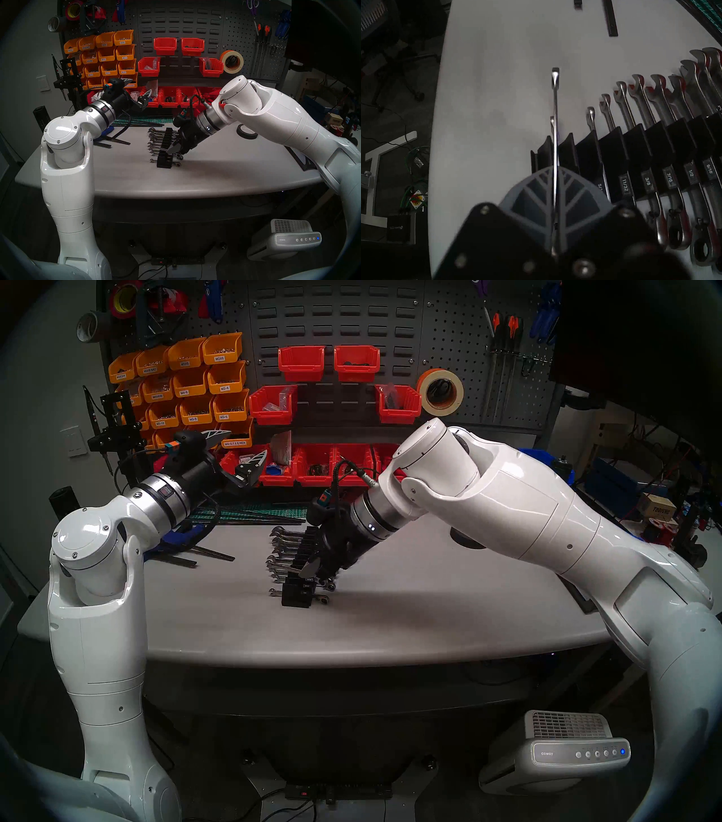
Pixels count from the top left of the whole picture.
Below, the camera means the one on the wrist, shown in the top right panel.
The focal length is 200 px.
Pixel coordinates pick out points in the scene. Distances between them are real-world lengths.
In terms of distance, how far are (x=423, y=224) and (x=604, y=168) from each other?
2.633ft

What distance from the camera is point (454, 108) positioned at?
0.23m

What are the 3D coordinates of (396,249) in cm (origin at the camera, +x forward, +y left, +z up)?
(42.3, 33.8, -25.9)

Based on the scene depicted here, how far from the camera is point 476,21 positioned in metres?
0.31

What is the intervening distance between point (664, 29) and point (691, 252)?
0.28 m

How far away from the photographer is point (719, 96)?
6.42 inches

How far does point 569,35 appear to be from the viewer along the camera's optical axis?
261 mm

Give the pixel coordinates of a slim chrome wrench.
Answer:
(555, 96)

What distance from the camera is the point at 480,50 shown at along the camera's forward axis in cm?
27.3

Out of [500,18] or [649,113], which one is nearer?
[649,113]

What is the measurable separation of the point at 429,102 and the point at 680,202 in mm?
1607

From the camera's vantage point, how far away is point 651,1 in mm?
276

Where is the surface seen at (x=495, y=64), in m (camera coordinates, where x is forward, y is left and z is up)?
(0.256, 0.063, 0.098)

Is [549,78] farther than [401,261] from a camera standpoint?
No

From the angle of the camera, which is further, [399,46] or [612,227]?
[399,46]

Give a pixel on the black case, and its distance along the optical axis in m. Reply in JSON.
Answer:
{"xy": [650, 141], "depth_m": 0.149}

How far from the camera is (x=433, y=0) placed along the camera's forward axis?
1.56m

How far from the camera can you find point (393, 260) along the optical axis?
39.3 centimetres

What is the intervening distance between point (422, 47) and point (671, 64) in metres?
2.06
